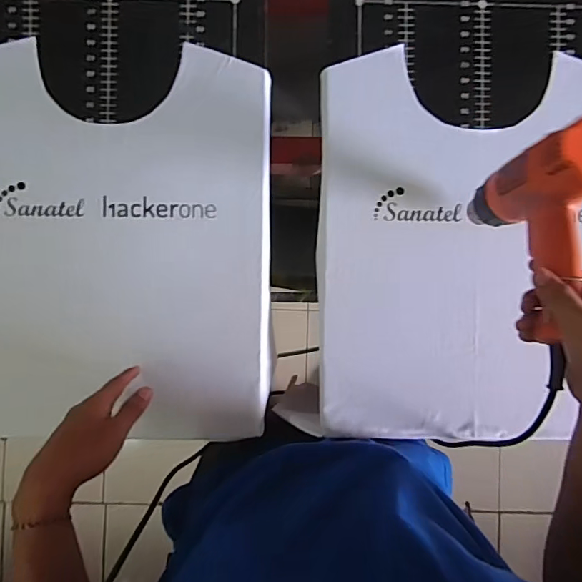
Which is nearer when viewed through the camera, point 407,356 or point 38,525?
point 38,525

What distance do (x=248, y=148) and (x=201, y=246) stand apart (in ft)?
0.456

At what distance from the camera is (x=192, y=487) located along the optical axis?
2.081 ft

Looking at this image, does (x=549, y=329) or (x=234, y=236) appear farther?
(x=234, y=236)

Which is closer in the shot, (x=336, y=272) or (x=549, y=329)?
(x=549, y=329)

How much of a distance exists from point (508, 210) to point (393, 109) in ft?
0.741

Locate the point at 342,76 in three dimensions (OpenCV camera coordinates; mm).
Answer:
(66, -275, 605)

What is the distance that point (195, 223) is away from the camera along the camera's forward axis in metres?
0.611

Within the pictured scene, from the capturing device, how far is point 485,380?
1.942 ft

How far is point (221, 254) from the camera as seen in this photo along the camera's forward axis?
1.992 feet

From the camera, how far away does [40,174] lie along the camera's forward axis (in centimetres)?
62.7

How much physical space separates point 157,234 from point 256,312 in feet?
0.527

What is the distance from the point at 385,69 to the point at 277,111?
42.32 inches

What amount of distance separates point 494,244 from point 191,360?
415mm

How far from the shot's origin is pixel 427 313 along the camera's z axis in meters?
0.598

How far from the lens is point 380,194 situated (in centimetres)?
60.2

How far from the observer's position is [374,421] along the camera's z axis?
0.591 metres

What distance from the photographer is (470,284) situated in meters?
0.597

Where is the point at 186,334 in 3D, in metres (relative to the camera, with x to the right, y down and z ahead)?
(-0.132, 0.057, 0.609)

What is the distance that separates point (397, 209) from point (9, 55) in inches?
21.03

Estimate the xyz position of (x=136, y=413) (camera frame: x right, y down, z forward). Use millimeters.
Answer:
(-158, 126, 491)
